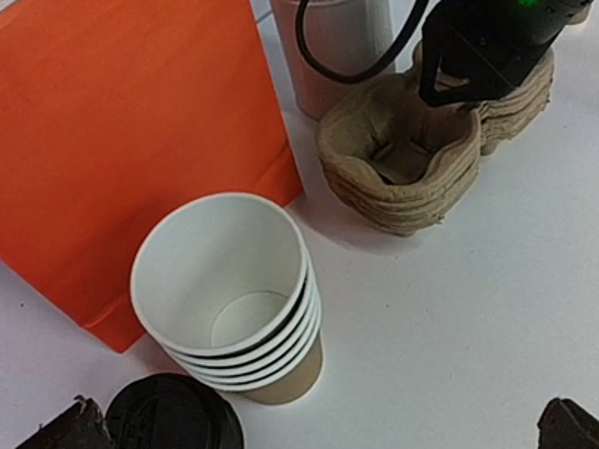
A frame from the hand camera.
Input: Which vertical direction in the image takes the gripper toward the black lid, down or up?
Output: down
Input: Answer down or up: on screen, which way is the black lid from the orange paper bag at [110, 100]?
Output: down
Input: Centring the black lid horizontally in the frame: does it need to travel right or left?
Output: right
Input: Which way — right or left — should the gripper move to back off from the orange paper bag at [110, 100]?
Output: right
